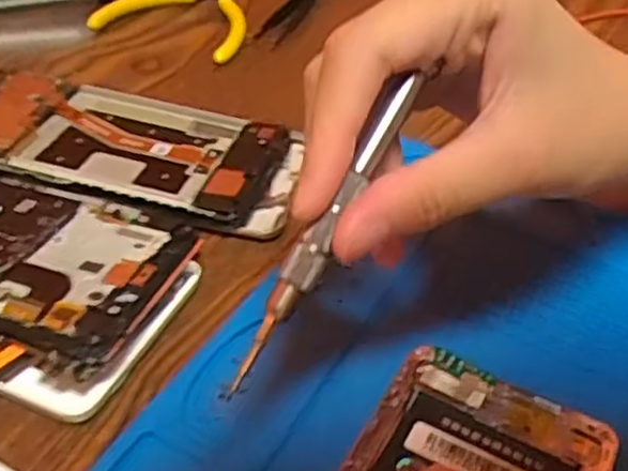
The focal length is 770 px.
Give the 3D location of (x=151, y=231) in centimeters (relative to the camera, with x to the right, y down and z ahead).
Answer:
(-6.1, -0.1, 28.8)

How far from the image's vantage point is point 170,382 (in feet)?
0.821

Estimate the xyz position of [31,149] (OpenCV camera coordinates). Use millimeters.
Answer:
(-122, -37, 332)

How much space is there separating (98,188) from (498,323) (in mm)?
166

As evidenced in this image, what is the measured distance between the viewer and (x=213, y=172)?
323 millimetres

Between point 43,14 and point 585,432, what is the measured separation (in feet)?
1.246

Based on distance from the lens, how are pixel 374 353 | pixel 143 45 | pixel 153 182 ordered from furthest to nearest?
pixel 143 45 → pixel 153 182 → pixel 374 353

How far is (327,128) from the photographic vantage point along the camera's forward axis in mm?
190

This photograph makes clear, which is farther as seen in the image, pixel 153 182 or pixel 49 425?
pixel 153 182

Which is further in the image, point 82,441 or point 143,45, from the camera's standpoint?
point 143,45

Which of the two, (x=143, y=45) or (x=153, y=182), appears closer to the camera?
(x=153, y=182)

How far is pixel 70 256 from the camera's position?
274mm

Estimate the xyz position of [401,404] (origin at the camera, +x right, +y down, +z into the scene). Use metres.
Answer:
(0.028, 0.053, 0.242)

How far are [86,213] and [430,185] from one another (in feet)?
0.505

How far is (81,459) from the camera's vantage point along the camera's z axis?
0.229m

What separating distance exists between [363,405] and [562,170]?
100 millimetres

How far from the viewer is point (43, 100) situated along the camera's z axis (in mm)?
354

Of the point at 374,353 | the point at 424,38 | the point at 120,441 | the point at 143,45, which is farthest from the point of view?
the point at 143,45

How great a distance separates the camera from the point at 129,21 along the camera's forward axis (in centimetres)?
43.9

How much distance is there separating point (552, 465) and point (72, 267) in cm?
17.2

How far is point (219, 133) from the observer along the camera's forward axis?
13.79 inches

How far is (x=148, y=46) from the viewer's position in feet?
1.401

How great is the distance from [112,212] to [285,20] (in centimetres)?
20.2
